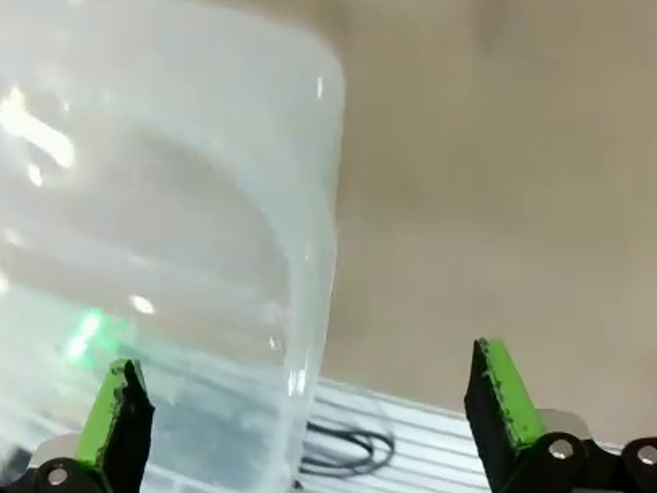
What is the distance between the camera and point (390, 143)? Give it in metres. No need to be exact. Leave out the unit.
0.21

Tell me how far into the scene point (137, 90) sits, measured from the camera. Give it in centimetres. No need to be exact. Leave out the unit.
23

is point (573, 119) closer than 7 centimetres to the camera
no

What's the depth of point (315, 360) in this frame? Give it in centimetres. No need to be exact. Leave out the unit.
30

